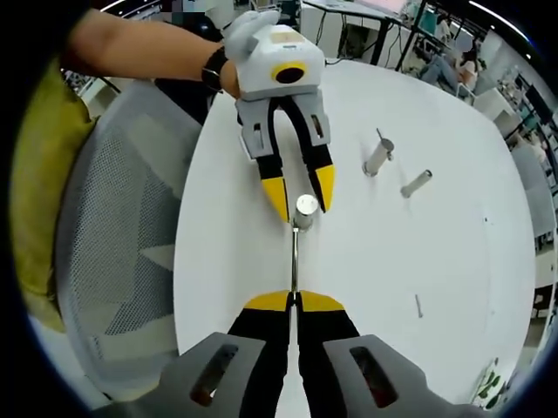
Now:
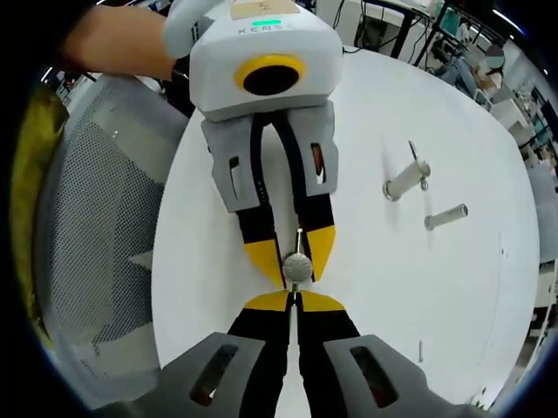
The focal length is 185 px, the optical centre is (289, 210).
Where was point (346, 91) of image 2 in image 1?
[328, 97]
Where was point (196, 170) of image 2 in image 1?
[214, 165]
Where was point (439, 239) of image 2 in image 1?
[416, 204]
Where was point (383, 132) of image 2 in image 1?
[359, 127]
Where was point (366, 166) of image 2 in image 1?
[347, 153]
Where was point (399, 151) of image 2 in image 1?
[374, 139]
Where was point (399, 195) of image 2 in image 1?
[376, 171]
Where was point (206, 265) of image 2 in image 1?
[227, 235]
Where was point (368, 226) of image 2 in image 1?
[353, 196]
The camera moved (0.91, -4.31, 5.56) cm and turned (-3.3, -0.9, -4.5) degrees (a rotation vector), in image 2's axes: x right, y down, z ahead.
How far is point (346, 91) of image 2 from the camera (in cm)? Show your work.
Match in image 1: (328, 97)
Lens distortion: too large to triangulate
Estimated depth ≈ 23.9 cm
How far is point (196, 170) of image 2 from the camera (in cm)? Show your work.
Match in image 1: (214, 165)
Lens distortion: too large to triangulate
Estimated depth ≈ 20.0 cm
